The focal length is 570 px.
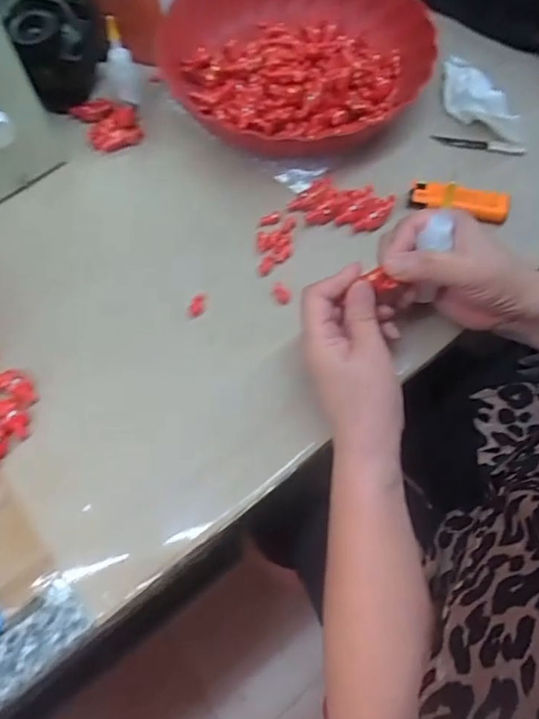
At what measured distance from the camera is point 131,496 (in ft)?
1.31

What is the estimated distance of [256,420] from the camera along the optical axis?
1.361ft

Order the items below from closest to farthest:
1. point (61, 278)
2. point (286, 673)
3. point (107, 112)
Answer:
point (61, 278), point (107, 112), point (286, 673)

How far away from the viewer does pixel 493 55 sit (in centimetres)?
55.9

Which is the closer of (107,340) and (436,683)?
(436,683)

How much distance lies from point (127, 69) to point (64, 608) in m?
0.44

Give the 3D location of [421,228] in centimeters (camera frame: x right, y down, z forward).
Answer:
(10.4, -9.0, 38.6)

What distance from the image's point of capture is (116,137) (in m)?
0.52

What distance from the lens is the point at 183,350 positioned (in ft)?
1.45

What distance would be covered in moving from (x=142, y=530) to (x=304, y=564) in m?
0.22

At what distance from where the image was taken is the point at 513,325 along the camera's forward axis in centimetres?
40.9

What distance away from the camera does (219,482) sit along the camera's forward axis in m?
0.40

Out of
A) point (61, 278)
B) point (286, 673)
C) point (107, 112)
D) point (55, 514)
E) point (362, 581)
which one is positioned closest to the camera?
point (362, 581)

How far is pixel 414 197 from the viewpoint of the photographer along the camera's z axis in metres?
0.48

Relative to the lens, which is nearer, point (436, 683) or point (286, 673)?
point (436, 683)

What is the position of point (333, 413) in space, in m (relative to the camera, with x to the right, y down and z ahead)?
(0.040, 0.034, 0.359)

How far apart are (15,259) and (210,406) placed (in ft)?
0.72

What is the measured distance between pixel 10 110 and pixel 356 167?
29.7 centimetres

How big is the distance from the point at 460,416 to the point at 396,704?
0.27 m

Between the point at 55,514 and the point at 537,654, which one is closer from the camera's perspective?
the point at 537,654

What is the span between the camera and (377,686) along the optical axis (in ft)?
1.06

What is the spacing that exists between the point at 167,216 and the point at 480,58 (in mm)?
357

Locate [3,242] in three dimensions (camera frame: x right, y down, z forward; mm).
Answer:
(-227, -101, 491)
